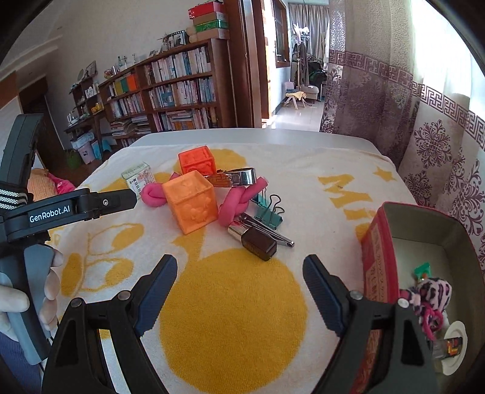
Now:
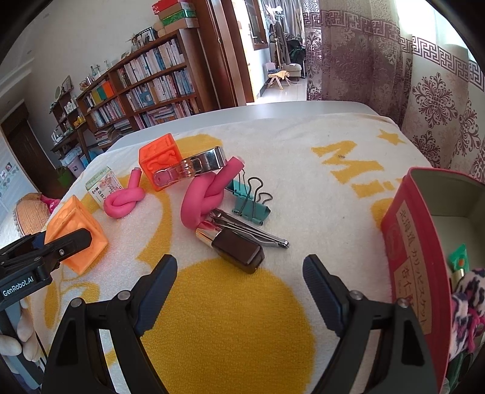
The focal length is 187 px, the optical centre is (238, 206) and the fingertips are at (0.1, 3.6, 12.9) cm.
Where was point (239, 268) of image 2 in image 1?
[257, 256]
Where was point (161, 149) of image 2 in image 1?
[200, 159]
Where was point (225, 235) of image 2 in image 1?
[252, 231]
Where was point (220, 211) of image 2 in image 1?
[246, 215]
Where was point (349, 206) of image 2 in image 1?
[339, 224]
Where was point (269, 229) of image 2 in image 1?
[280, 232]
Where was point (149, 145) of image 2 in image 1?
[187, 153]
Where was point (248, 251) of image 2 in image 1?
[266, 244]
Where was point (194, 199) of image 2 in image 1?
[232, 204]
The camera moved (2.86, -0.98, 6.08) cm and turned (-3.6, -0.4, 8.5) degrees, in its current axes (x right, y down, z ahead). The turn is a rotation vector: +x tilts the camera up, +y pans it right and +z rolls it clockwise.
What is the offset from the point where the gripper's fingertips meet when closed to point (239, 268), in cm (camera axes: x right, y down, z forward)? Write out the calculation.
Same point in image 1: (257, 256)
Lens distortion: small
With the camera's turn undone = (257, 256) rotated by (3.6, 0.4, -8.5) degrees = (264, 240)
Disparity in y = 240 - 268 = -28 px
Pixels from centre = 240 - 206 = 34 px
Depth = (focal length * move down - pixels from centre * move ahead) / disparity = (187 * (-0.98) - 34 * 6.08) / (-28) = (-183.26 - 206.72) / (-28) = -389.98 / (-28) = 13.9 cm
Right of the camera = (x - centre x) * depth / focal length = (239 - 238) * 13.9 / 187 = 0.1 cm
Down from the camera = (y - centre y) * depth / focal length = (268 - 206) * 13.9 / 187 = 4.6 cm
Offset = (right, down, depth) - fingertips = (0.1, 4.6, 13.9) - (0.1, 3.6, 12.9) = (0.0, 1.0, 1.0) cm
Between the fingers? maybe
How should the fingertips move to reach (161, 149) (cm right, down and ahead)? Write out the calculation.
Same point in image 1: (200, 159)
Lens distortion: too large to triangulate
Estimated depth: about 21.4 cm
Right of the camera: about -9.8 cm
Down from the camera: about -7.3 cm
Offset = (right, down, depth) - fingertips = (-9.8, -7.3, 21.4) - (0.1, 3.6, 12.9) = (-9.9, -10.9, 8.5) cm
Between the fingers? no
